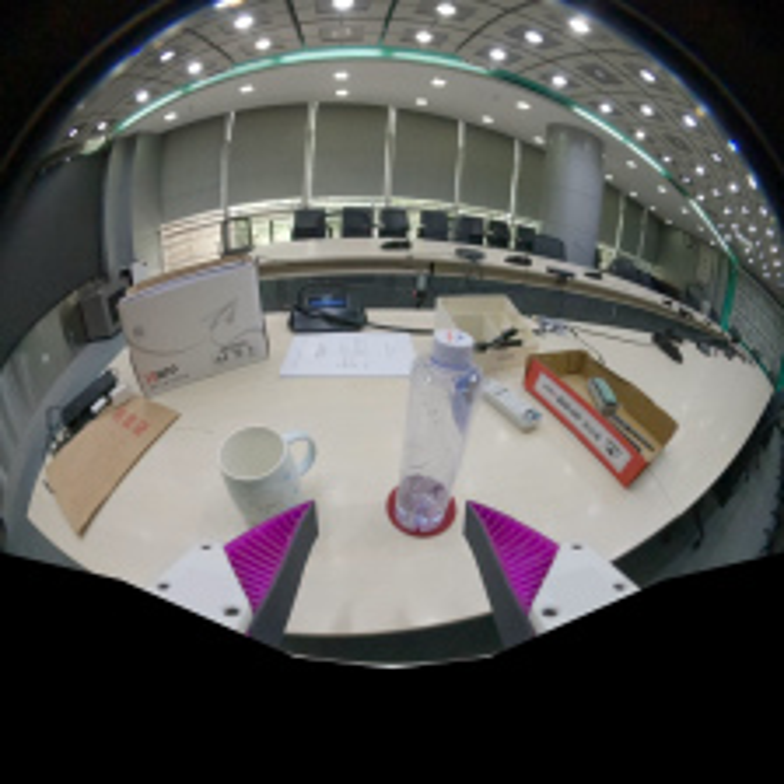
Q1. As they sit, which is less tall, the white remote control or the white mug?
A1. The white remote control

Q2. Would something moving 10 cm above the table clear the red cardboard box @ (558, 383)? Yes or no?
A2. Yes

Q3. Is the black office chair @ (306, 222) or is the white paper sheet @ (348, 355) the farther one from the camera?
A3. The black office chair

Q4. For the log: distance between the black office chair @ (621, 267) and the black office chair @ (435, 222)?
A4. 308.9 cm

